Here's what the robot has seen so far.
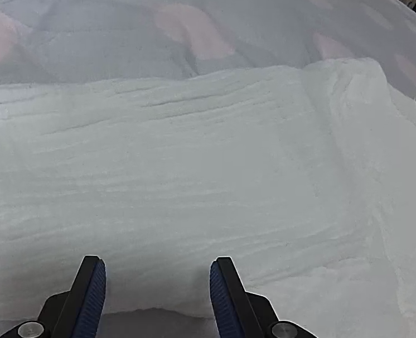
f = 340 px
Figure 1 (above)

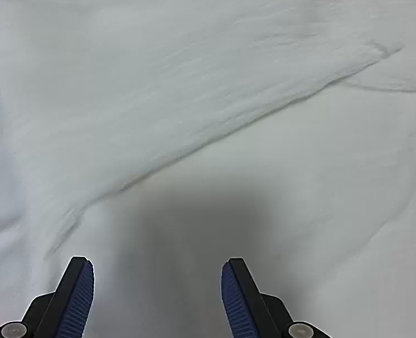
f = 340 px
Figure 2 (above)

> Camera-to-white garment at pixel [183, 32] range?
Roughly 9.4 inches.
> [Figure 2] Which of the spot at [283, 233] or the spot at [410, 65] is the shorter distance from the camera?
The spot at [283, 233].
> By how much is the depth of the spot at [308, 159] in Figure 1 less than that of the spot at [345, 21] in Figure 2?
1.5 inches.
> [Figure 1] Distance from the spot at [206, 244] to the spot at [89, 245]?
Roughly 2.3 inches.
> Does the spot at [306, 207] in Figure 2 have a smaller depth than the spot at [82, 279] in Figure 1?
No.
